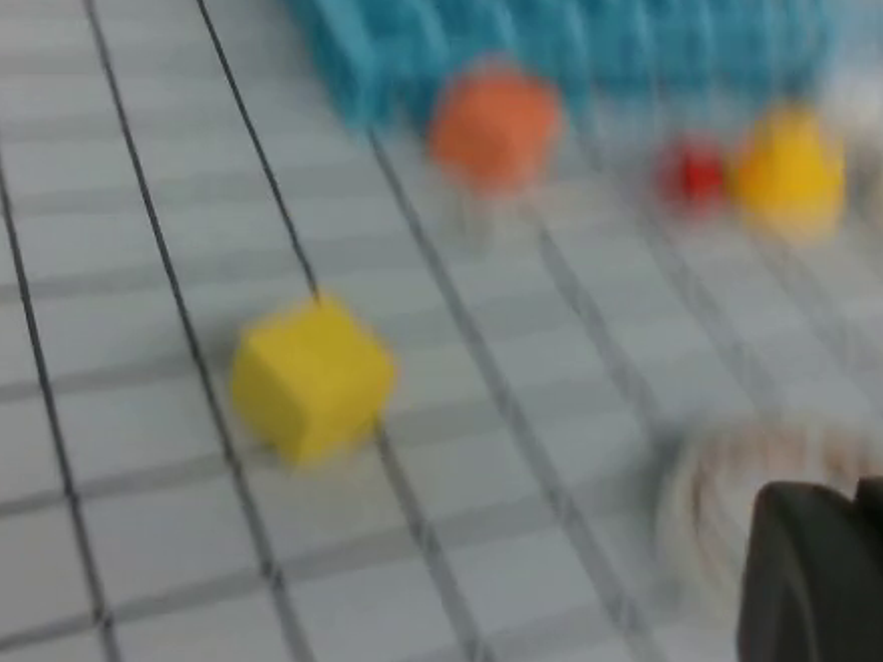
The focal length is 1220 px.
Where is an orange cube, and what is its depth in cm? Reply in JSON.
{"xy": [494, 127], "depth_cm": 45.1}
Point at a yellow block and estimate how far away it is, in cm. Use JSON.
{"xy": [312, 384], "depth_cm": 35.5}
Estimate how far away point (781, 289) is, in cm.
47.1
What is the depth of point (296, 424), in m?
0.355
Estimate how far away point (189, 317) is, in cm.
39.9
